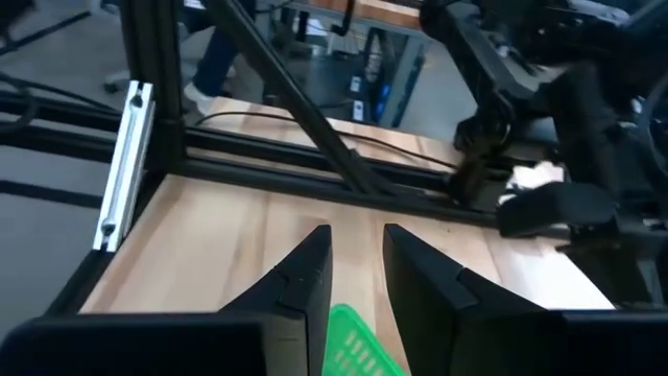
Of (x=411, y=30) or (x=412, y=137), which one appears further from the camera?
(x=411, y=30)

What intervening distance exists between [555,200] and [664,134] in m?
0.11

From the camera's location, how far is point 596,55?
0.25 m

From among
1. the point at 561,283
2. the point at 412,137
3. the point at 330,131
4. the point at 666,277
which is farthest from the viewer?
the point at 412,137

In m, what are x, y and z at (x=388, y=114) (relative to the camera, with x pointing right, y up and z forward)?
(0.262, 0.335, 1.570)

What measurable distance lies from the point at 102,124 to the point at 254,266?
0.26 meters

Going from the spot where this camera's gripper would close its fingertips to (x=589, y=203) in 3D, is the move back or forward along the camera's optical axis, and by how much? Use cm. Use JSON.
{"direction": "forward", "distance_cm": 9.0}

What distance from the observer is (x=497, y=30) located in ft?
1.31

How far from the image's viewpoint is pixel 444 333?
67 mm

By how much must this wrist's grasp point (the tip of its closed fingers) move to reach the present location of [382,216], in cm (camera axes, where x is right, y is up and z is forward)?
(4.8, -1.6, 28.6)

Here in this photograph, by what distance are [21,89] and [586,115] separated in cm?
56.6

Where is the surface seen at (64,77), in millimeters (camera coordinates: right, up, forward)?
(-1432, 583, 1796)

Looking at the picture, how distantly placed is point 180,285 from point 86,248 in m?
0.09

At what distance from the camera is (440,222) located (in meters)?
0.41

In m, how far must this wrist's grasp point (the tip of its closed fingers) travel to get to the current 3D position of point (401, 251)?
0.02

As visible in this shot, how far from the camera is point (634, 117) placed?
23.4 centimetres

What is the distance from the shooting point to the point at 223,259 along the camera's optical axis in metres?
0.31

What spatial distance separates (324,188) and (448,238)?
15.4 centimetres

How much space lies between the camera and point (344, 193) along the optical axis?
0.39m

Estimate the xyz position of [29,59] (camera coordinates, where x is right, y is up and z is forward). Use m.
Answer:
(-1.665, 0.704, 1.853)

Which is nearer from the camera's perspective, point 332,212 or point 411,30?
point 332,212

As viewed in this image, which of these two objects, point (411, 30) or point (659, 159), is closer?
point (659, 159)

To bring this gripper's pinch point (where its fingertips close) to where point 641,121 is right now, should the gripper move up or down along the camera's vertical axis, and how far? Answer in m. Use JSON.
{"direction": "up", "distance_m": 0.063}

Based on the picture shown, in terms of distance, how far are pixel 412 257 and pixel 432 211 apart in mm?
335

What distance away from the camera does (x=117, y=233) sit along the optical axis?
298mm

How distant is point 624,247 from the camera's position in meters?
0.21

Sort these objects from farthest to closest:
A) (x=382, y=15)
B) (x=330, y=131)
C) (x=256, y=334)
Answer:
(x=382, y=15)
(x=330, y=131)
(x=256, y=334)
